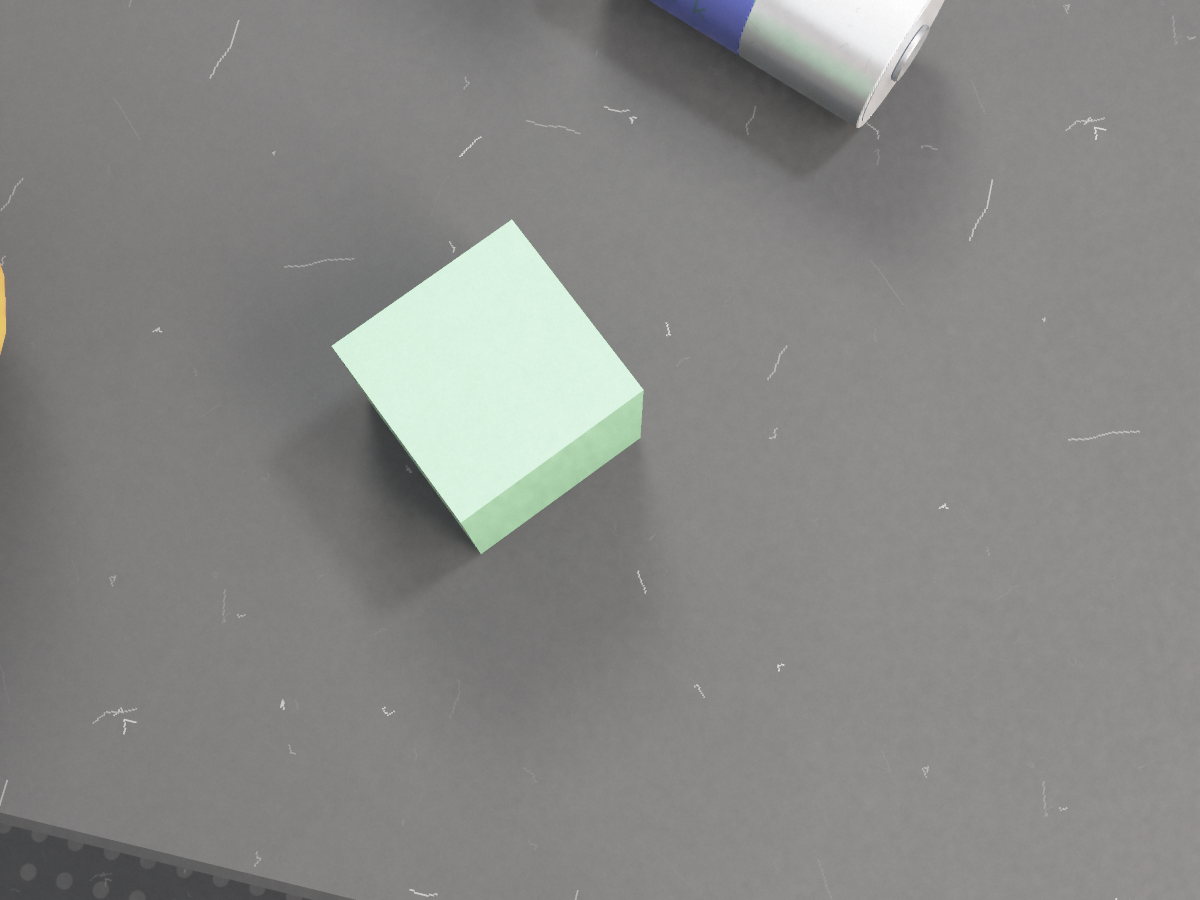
[request] Depth of the spot at (x=625, y=432) from the viewer?
Options: 5.6 inches | 10.6 inches | 20.2 inches | 38.5 inches
[reply] 10.6 inches
[request] Checking: how far is the cube seen at (x=495, y=385) from my camera right now?
Options: 15.9 inches | 9.8 inches
[reply] 9.8 inches
[request] What's the depth to the spot at (x=1091, y=458)?
Options: 11.1 inches | 18.0 inches
[reply] 11.1 inches
[request] how far away is the spot at (x=571, y=467) from the camera in this shot
Options: 6.3 inches | 28.9 inches | 10.4 inches | 17.4 inches
[reply] 10.4 inches
[request] Checking: how far is the spot at (x=557, y=357) from my camera right now?
Options: 23.3 inches | 6.4 inches | 9.8 inches | 15.1 inches
[reply] 9.8 inches
[request] If you stretched a string from the spot at (x=1091, y=458) straight to the cube seen at (x=495, y=385), how long would it be?
Options: 8.9 inches | 17.5 inches | 4.5 inches
[reply] 4.5 inches
[request] Depth of the spot at (x=619, y=350) from the viewer?
Options: 6.2 inches | 20.6 inches | 3.4 inches | 11.3 inches
[reply] 11.3 inches
